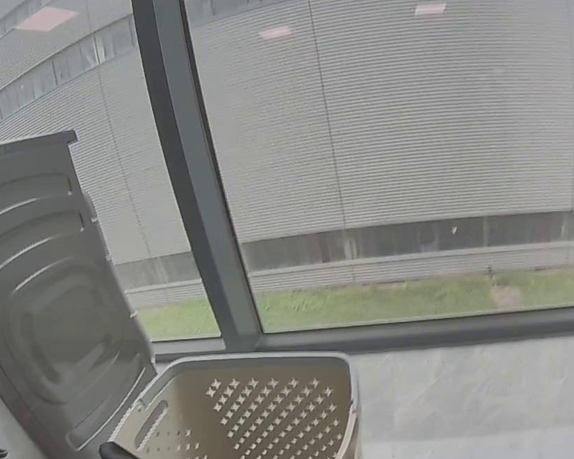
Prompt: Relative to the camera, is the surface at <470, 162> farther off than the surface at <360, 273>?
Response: No.

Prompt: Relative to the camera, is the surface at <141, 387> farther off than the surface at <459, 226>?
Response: No.

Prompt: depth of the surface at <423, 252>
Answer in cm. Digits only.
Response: 107.7

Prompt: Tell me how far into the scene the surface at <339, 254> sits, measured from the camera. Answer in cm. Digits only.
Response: 114.1

